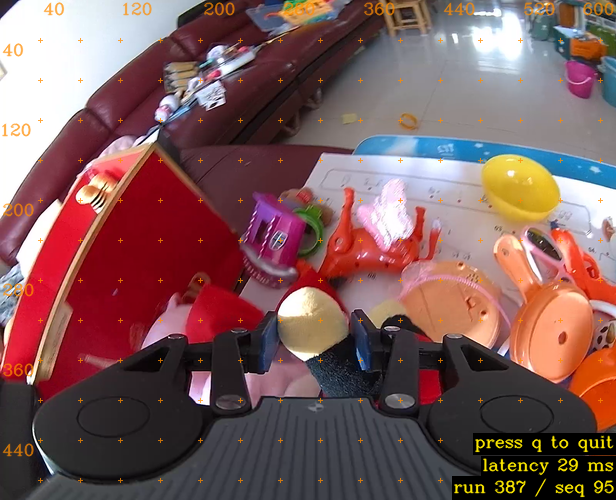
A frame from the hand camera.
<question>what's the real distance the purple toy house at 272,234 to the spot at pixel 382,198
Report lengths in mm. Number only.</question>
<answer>147</answer>
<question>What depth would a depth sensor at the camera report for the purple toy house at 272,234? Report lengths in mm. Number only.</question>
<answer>336</answer>
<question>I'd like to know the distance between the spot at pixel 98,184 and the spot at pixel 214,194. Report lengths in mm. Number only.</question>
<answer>279</answer>
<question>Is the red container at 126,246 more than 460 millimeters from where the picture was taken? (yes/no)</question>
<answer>no</answer>
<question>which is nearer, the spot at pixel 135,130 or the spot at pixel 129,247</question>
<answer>spot at pixel 129,247</answer>
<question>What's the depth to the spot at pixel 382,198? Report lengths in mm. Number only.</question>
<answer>239</answer>
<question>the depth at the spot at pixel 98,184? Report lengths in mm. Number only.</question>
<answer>351</answer>
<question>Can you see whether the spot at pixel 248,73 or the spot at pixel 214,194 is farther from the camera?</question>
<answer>spot at pixel 248,73</answer>
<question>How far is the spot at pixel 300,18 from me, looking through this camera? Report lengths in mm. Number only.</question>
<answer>1477</answer>
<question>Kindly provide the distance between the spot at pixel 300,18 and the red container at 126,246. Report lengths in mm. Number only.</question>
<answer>1972</answer>
